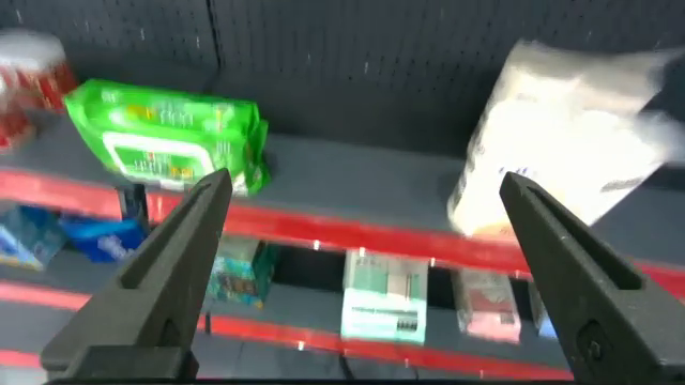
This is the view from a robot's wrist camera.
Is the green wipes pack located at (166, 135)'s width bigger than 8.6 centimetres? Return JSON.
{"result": true}
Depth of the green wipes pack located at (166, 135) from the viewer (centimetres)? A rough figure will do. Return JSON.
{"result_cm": 36}
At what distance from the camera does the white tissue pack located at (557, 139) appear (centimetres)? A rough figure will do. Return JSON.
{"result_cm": 31}
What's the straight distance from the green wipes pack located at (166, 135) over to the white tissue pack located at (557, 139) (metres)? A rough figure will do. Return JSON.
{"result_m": 0.37}
